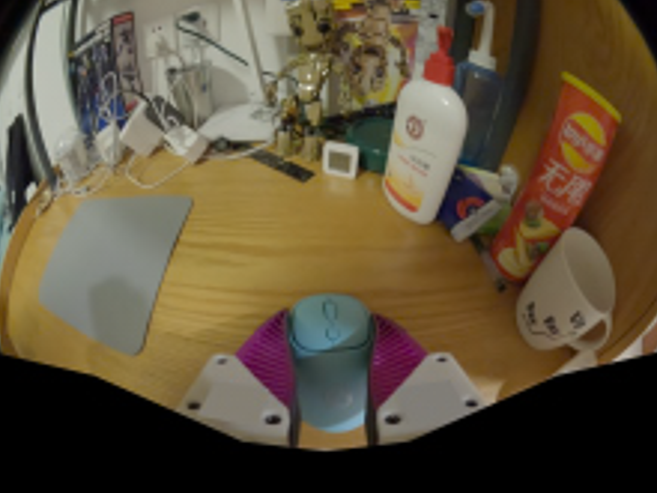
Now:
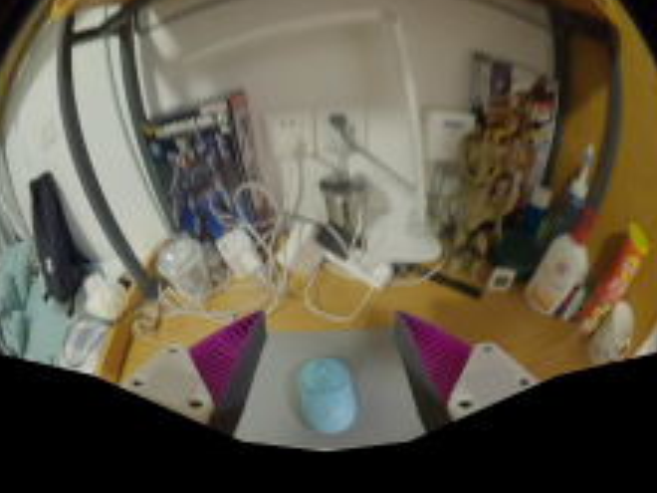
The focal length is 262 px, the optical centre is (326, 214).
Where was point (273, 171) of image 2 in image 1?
[147, 71]
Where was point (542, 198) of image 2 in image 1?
hidden
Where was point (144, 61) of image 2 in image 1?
[82, 8]
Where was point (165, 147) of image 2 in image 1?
[77, 64]
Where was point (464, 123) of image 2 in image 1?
out of view
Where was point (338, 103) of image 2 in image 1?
[195, 4]
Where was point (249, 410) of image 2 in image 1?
[59, 261]
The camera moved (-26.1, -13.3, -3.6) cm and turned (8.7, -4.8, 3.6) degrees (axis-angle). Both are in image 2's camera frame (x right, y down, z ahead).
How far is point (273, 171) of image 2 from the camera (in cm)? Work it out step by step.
In image 1: (147, 71)
Lens distortion: too large to triangulate
Depth by eye ~ 50.4 cm
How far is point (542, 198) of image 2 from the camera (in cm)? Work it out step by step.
In image 1: hidden, so can't triangulate
Depth by eye ~ 38.2 cm
